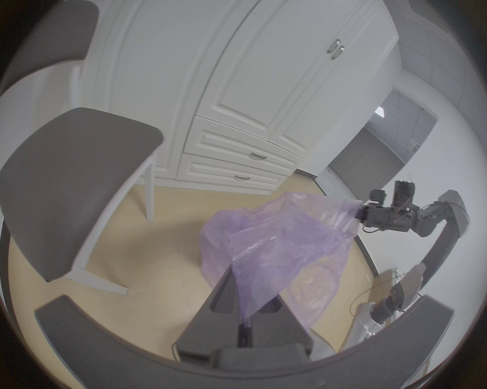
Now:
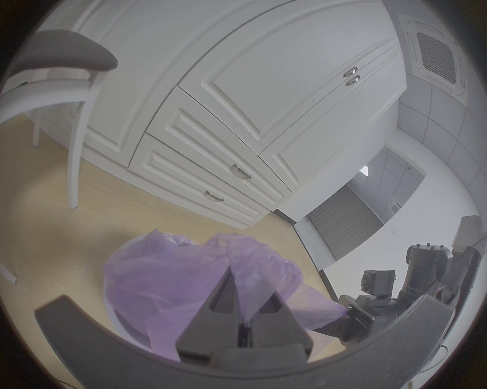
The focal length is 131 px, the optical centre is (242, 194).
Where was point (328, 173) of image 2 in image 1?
[338, 125]
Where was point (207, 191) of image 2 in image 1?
[236, 176]
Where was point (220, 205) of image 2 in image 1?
[248, 181]
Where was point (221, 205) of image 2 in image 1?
[249, 181]
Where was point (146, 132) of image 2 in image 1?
[183, 152]
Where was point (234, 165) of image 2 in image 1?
[251, 153]
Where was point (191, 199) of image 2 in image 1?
[226, 184]
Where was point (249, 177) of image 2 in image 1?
[265, 157]
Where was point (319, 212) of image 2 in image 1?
[341, 160]
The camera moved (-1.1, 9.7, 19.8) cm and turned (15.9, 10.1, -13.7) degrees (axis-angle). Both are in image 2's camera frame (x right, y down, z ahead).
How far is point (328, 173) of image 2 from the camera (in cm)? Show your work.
In image 1: (338, 125)
Lens distortion: too large to triangulate
Estimated depth: about 167.3 cm
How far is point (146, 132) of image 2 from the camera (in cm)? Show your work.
In image 1: (183, 152)
Lens distortion: too large to triangulate
Estimated depth: about 35.7 cm
